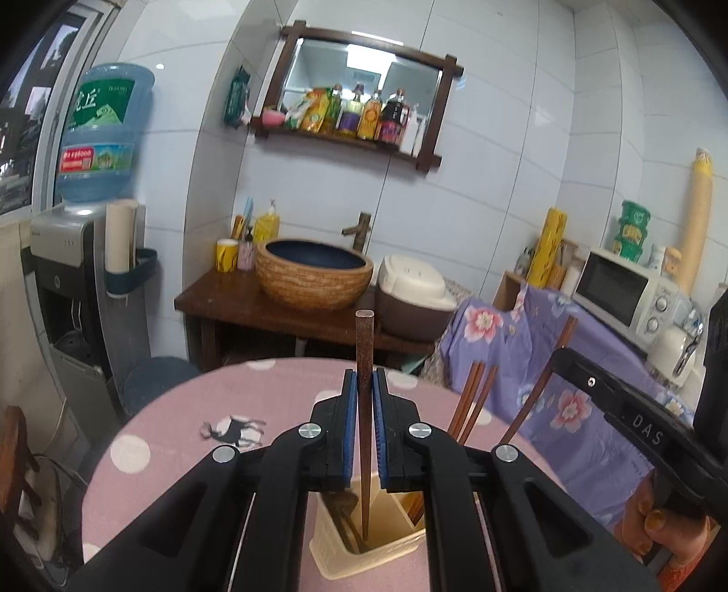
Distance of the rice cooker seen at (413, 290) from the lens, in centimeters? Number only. 71.8
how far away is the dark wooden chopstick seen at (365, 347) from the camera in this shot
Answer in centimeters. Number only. 11.3
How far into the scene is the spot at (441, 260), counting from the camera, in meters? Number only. 1.209
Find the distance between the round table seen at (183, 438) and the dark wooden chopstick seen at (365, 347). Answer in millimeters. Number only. 389
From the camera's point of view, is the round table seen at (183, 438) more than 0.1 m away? yes
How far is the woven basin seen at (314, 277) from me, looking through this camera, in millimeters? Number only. 731
